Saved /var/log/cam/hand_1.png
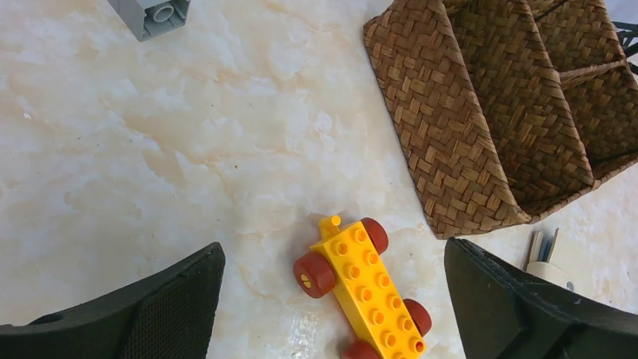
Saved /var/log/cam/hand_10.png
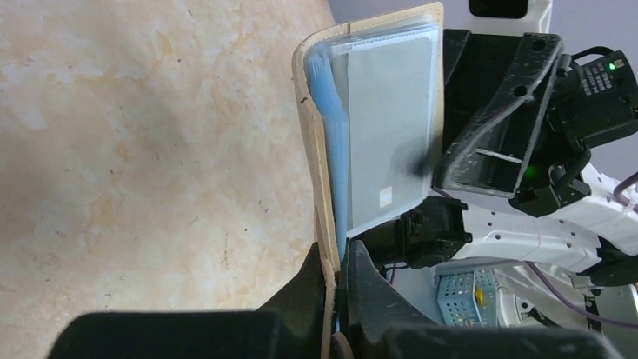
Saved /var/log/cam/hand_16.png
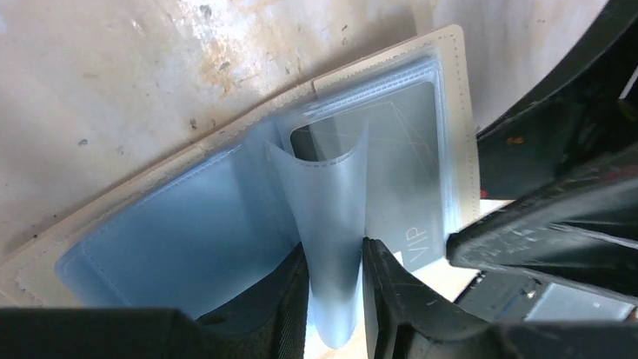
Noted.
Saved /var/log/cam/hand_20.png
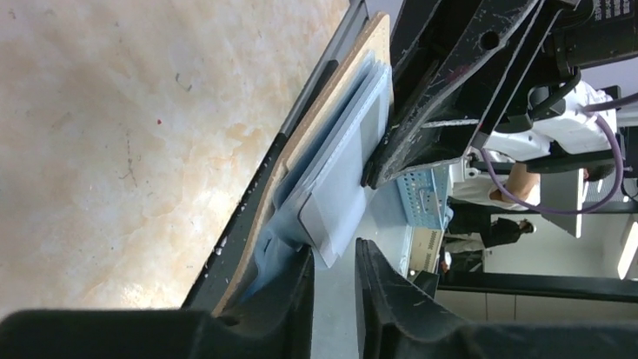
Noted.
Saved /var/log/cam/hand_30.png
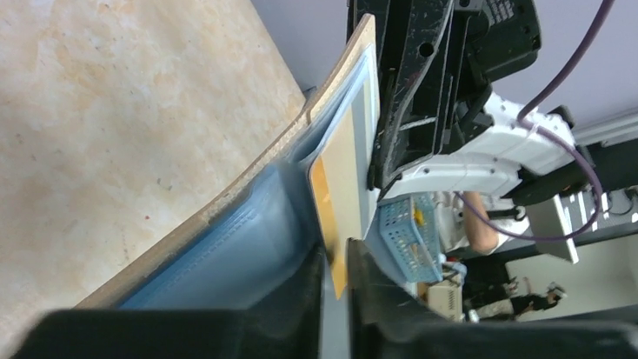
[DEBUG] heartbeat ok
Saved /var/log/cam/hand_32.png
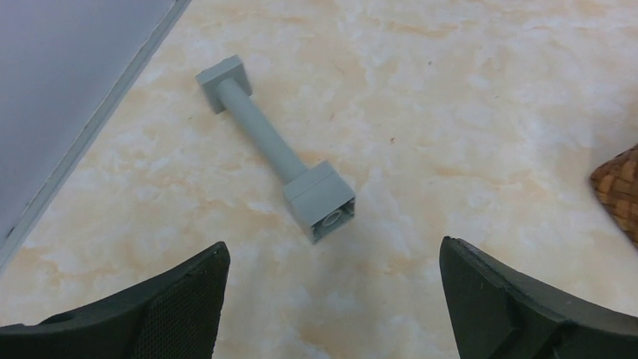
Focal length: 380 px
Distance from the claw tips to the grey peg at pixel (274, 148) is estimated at 4.1 in.
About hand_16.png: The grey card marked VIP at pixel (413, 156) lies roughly 1.8 in from the fingertips.
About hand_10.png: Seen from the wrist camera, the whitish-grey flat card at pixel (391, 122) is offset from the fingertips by 0.9 in to the right.
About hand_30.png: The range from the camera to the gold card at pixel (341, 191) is 5.8 in.
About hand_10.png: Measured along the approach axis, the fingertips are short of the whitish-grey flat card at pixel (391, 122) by 2.4 in.
